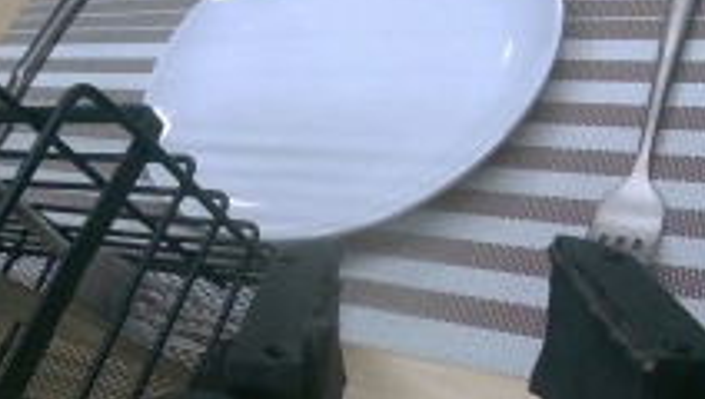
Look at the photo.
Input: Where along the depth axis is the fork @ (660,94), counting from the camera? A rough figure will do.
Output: 27 centimeters
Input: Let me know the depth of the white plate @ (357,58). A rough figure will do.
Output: 34 centimeters
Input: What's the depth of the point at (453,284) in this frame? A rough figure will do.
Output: 26 centimeters
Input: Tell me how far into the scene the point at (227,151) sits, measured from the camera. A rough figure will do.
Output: 34 centimeters
